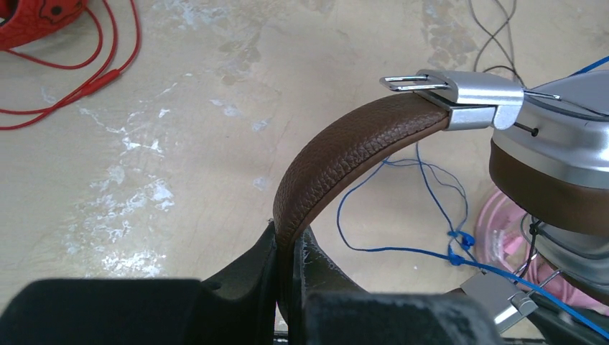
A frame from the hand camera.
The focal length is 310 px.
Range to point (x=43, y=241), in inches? Close to 12.4 in.
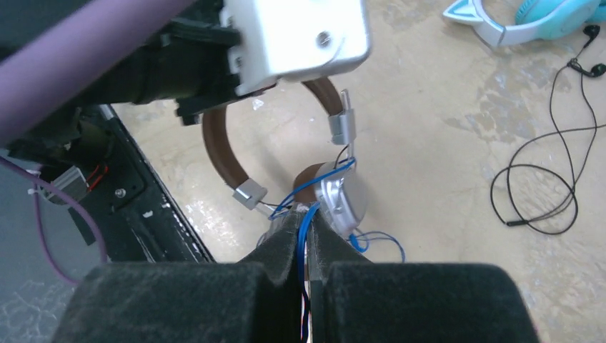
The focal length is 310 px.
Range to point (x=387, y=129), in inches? Close to 16.9 in.
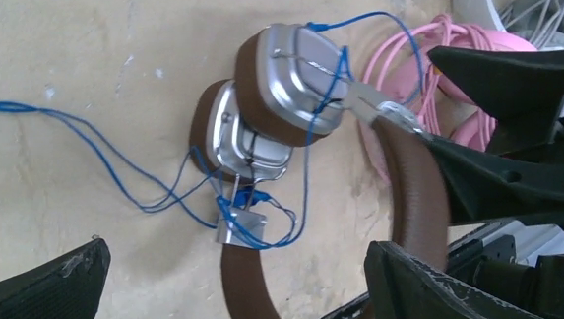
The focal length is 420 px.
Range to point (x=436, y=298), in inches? Close to 3.9 in.
